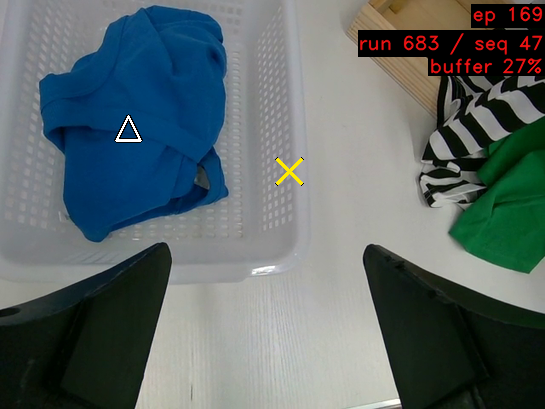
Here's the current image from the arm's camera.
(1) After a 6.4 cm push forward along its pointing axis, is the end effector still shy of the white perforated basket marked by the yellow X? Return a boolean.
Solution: True
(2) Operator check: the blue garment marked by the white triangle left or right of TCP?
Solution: Left.
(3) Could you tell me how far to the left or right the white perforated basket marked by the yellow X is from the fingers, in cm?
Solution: 1.7 cm to the right.
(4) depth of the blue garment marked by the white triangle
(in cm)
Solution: About 33.0 cm.
